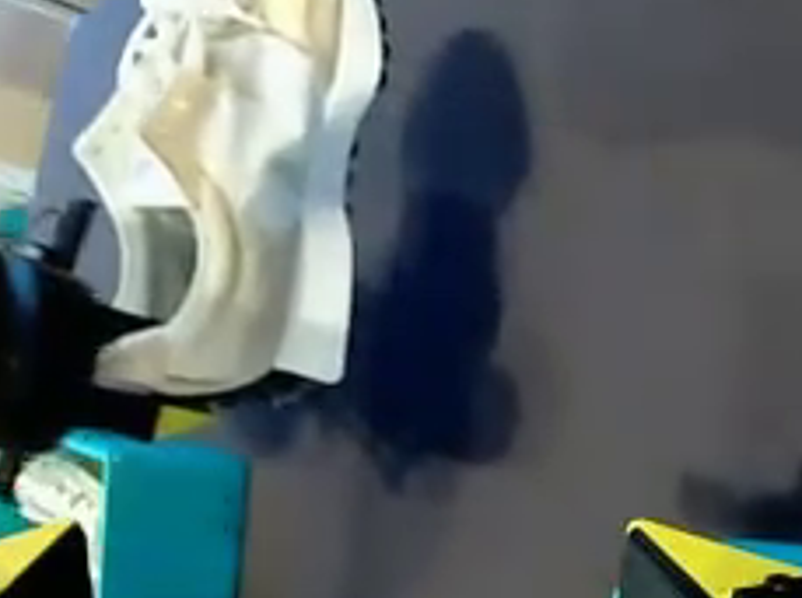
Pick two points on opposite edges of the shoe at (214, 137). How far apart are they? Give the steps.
Actual span ≈ 12.7 cm
Endpoints: (95, 122), (349, 155)
Span in pixels = √((349 − 95)² + (155 − 122)²) = 256 px
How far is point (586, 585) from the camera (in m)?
0.398
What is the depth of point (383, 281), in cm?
56.6
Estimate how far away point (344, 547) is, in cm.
53.7
